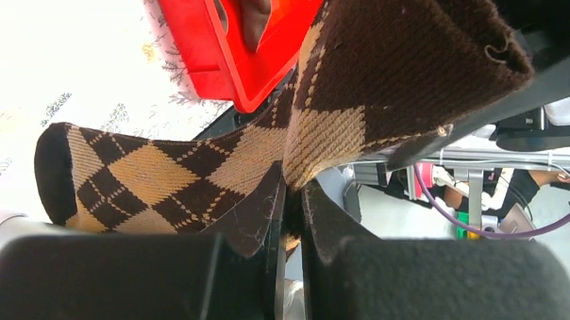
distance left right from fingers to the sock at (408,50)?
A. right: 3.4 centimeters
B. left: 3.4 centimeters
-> A. right: 3.4 centimeters
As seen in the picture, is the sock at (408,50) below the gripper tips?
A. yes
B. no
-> B. no
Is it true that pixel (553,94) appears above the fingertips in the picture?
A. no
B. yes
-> B. yes
